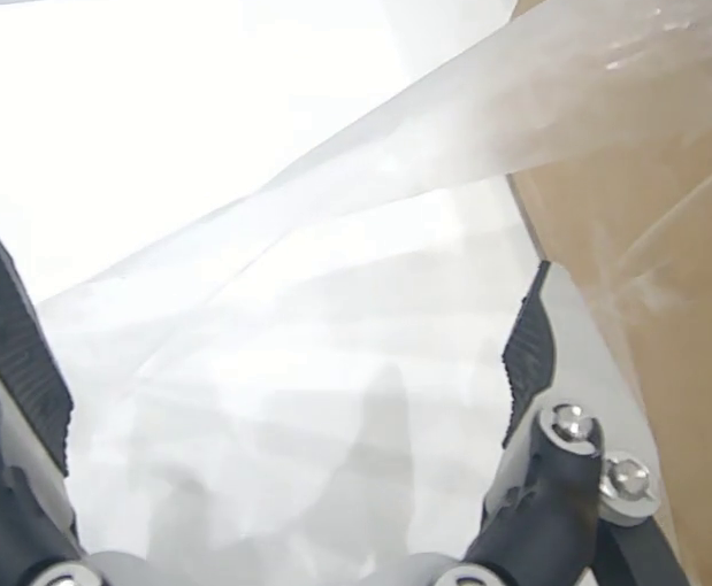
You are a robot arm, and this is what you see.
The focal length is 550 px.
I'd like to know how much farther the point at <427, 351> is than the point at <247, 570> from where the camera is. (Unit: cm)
4.3
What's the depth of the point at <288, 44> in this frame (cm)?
28.8
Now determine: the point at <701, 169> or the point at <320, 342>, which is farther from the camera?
point at <320, 342>
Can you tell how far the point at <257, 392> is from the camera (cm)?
19.5
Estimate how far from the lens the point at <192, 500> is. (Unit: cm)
17.6
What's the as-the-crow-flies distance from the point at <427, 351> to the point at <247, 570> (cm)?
9.7
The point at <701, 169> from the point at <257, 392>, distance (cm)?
15.0
